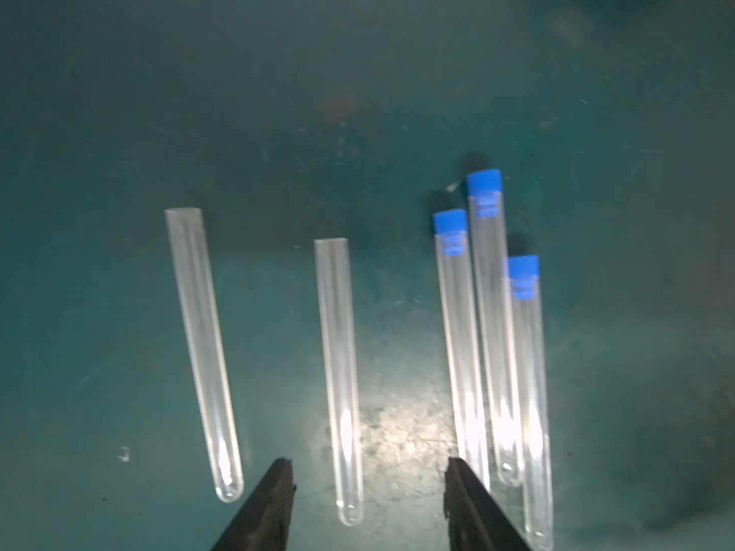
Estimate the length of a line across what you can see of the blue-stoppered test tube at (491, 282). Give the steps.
Actual span ≈ 16.0 cm
Endpoints: (483, 170), (507, 484)
Apparent span = √((507 - 483)² + (484 - 170)²) = 315 px
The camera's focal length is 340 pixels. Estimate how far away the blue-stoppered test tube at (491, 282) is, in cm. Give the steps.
Depth = focal length · actual span / apparent span = 340 · 16.0 / 315 = 17.3 cm
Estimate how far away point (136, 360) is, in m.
0.18
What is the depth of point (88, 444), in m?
0.19
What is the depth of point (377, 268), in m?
0.18
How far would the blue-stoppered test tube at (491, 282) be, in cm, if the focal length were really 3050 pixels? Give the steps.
Depth = focal length · actual span / apparent span = 3050 · 16.0 / 315 = 154.9 cm
